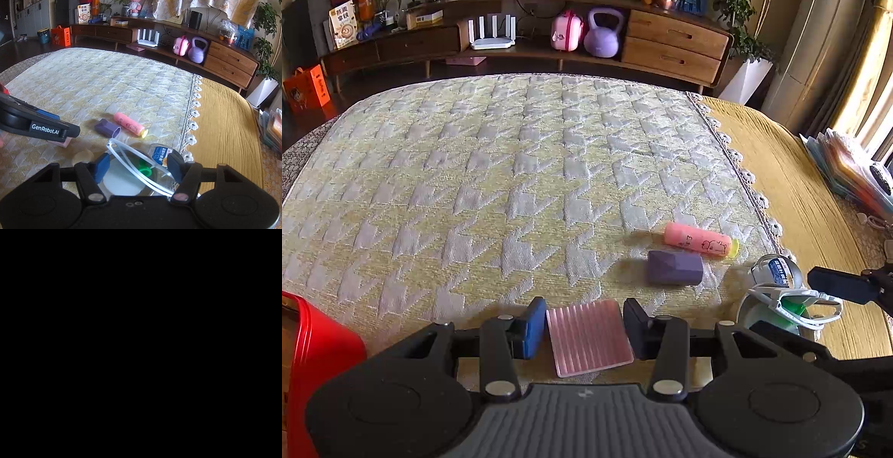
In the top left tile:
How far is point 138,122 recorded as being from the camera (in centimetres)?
24.2

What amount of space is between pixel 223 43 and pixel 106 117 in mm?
1345

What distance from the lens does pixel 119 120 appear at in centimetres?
22.6

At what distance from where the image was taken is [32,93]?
27.5 centimetres

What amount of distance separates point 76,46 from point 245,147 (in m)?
2.22

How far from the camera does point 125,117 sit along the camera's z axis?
22.6 cm

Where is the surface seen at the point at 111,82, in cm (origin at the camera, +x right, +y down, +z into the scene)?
(-6.8, -7.3, 32.0)

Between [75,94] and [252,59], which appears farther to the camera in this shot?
[252,59]

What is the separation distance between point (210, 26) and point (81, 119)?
5.515ft

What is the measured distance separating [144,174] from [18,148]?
0.21 m

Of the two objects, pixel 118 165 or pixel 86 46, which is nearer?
pixel 118 165

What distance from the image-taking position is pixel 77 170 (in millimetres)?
76

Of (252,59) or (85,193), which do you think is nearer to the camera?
(85,193)

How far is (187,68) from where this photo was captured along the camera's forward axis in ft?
4.84

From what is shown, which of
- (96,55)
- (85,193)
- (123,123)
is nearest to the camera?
(85,193)

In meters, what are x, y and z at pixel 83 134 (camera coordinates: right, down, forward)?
(-0.089, 0.031, 0.210)

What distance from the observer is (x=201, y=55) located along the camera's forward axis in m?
1.23

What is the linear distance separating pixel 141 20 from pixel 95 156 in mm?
1634

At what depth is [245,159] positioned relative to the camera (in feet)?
0.67

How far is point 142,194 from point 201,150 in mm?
124

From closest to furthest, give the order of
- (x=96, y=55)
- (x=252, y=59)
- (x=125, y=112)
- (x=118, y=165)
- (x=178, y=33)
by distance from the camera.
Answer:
(x=118, y=165)
(x=125, y=112)
(x=96, y=55)
(x=252, y=59)
(x=178, y=33)

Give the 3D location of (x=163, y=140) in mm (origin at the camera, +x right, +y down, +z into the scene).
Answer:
(36, 40, 220)

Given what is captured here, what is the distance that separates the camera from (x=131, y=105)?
0.885 ft
